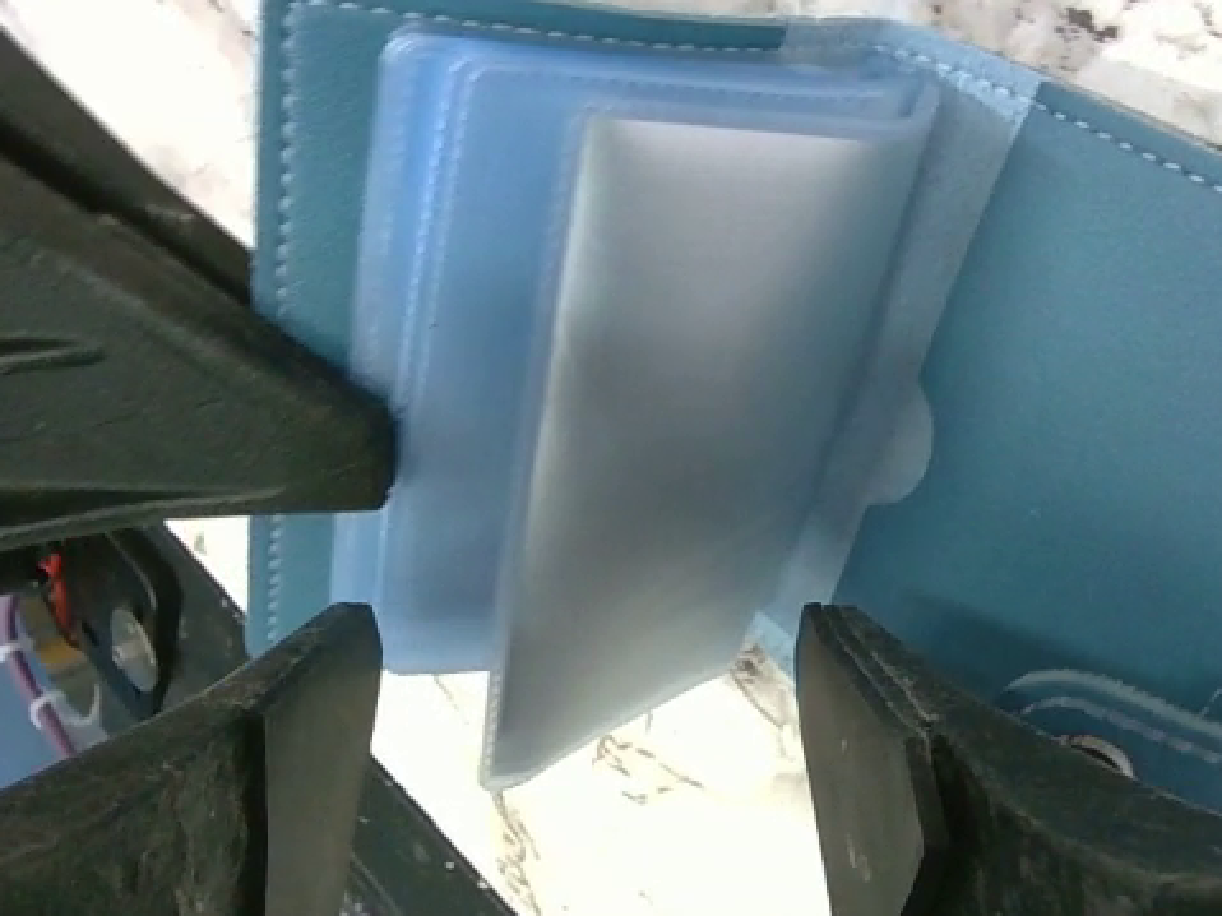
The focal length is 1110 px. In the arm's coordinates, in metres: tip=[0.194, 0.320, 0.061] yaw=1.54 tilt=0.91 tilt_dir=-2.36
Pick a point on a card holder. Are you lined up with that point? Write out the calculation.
Card holder: pixel (1177, 371)
Where the gripper would land, going straight down: (629, 606)
Gap right in the picture ≈ 0.059 m
Gap up in the picture ≈ 0.037 m
Picture right, in the arm's axes = (cos(yaw), sin(yaw)) = (cos(1.54), sin(1.54)) = (0.031, 1.000)
Picture up, in the arm's axes = (-sin(yaw), cos(yaw)) = (-1.000, 0.031)
Move = gap right × picture right + gap up × picture up = 0.059 × (0.031, 1.000) + 0.037 × (-1.000, 0.031) = (-0.035, 0.060) m
Goal = tip + move = (0.194, 0.320) + (-0.035, 0.060) = (0.159, 0.380) m
Length of the move = √((-0.035)² + 0.060²) = 0.069 m
Lined up (within 0.02 m)? 0.069 ≥ 0.02, so no
